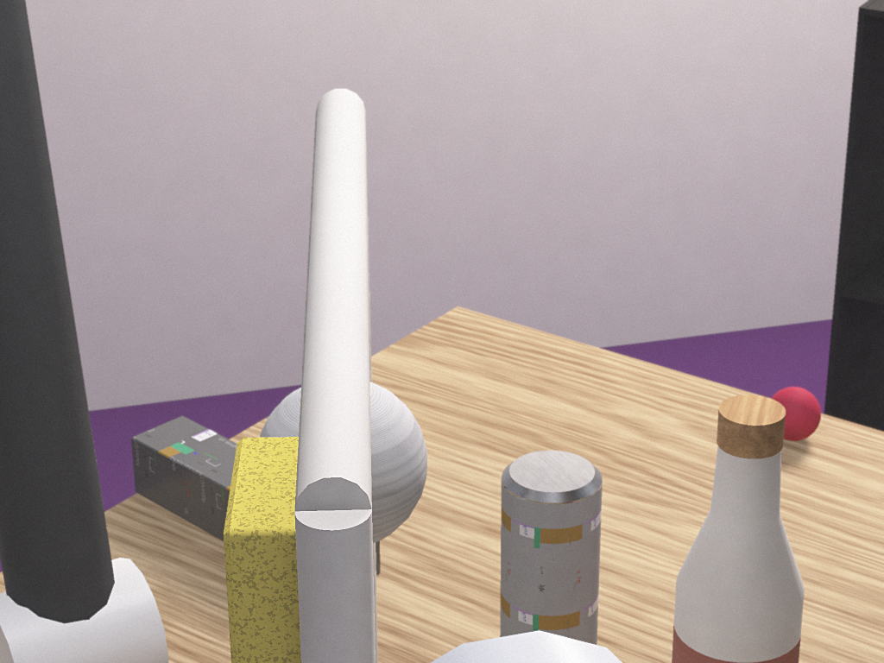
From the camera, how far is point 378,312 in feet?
11.11

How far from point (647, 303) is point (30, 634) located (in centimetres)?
265.9

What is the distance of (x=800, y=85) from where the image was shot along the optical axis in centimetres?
341.6

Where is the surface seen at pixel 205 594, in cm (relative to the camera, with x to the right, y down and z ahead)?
(-14.1, 15.7, 118.9)

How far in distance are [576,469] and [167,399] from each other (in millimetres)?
2359

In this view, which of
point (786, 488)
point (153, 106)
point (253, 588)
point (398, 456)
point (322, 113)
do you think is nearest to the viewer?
point (253, 588)

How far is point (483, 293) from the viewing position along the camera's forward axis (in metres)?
3.42

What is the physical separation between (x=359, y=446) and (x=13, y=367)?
34.1 centimetres

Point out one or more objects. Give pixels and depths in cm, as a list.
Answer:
- bottle (741,551): 91.1 cm

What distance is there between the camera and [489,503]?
1.28m

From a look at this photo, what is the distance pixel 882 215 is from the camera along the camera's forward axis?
2.27 meters

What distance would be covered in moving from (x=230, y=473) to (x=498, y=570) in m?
0.18

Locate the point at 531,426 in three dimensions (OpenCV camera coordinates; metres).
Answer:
(0.062, 0.065, 1.380)

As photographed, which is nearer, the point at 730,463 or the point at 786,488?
the point at 730,463

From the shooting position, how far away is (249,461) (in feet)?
2.06

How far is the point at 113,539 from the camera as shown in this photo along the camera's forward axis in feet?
4.09

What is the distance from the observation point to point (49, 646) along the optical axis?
0.92m

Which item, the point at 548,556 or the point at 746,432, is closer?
the point at 746,432
